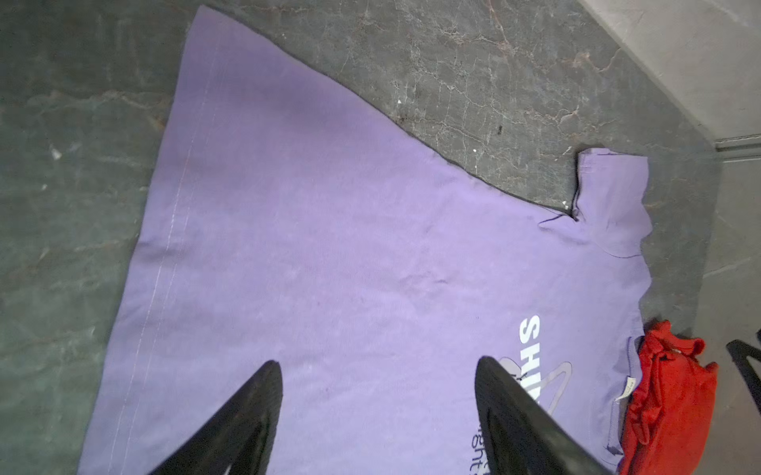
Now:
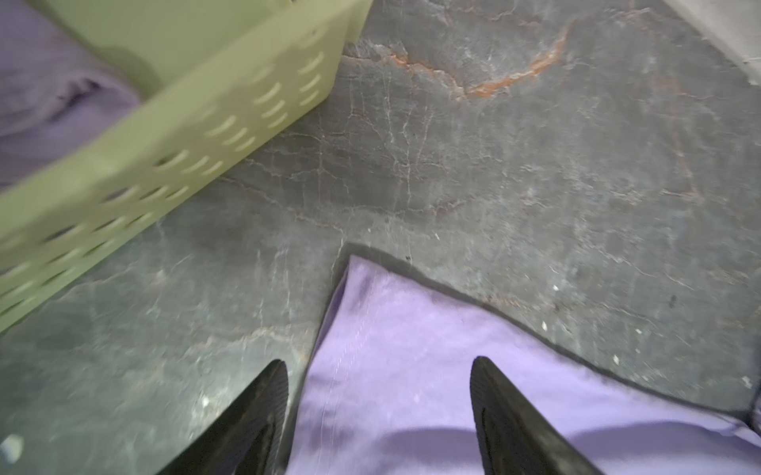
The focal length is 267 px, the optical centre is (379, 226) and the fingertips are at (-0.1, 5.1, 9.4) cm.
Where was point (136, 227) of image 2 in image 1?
out of view
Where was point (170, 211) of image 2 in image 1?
out of view
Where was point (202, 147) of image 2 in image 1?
out of view
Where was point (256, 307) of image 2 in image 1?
[103, 70]
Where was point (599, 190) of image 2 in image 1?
[427, 25]
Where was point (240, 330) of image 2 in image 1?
[88, 89]
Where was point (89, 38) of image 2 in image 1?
out of view
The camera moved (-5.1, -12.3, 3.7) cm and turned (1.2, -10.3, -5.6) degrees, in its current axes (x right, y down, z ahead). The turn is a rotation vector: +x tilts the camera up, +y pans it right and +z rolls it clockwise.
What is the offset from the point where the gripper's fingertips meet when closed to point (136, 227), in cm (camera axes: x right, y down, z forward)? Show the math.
In image 1: out of view, so can't triangulate
Depth ≈ 10.1 cm
Right of the camera = (x - centre x) × depth / focal length = (136 - 379) × 10.1 / 267 = -9.2 cm
Down from the camera = (y - centre y) × depth / focal length = (227 - 226) × 10.1 / 267 = 0.0 cm
Offset = (right, down, depth) - fingertips = (-9.2, 0.0, 10.1) - (-0.1, 5.1, 9.4) = (-9.1, -5.1, 0.7) cm
Would closing now pinch that exact spot? no
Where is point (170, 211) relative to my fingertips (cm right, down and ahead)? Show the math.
In image 1: out of view, so can't triangulate
Depth ≈ 11.6 cm
Right of the camera = (x - centre x) × depth / focal length = (170 - 379) × 11.6 / 267 = -9.1 cm
Down from the camera = (y - centre y) × depth / focal length = (211 - 226) × 11.6 / 267 = -0.7 cm
Offset = (right, down, depth) - fingertips = (-9.1, -0.7, 11.6) - (-0.1, 5.1, 9.4) = (-9.0, -5.8, 2.2) cm
Would closing now pinch that exact spot? no
